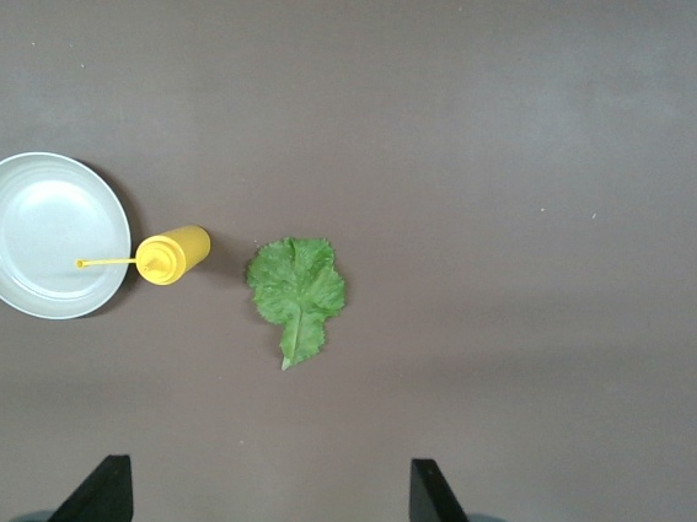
Measured side to side, is the leaf larger than 0.08m? (yes/no)

Yes.

How much distance separates the camera from the cream-white plate near 42,211 in metres?

0.573m.

